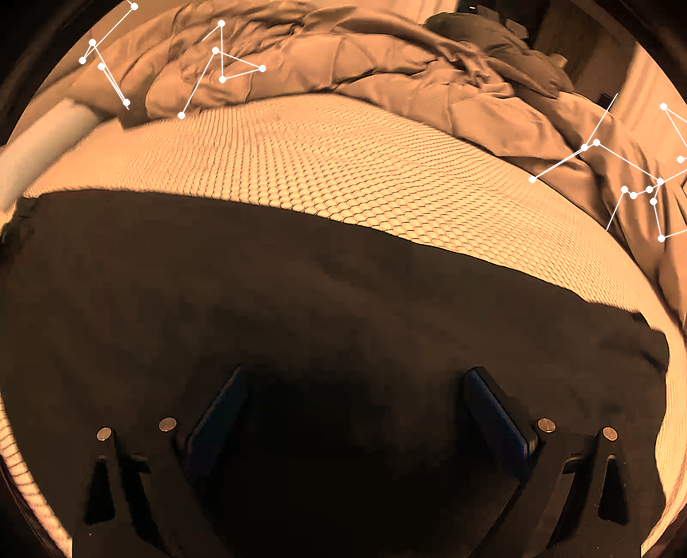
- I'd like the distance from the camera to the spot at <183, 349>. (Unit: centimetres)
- 10.6 centimeters
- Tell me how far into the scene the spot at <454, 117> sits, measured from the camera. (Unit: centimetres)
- 39.6 centimeters
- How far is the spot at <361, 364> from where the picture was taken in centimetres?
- 11.4 centimeters
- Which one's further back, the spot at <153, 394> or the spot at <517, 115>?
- The spot at <517, 115>
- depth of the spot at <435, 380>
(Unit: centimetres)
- 11.2 centimeters
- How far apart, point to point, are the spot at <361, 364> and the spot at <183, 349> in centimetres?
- 8.6 centimeters
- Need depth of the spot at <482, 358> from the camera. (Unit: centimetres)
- 12.3 centimeters
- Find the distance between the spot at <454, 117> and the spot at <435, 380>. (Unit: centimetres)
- 49.3 centimeters
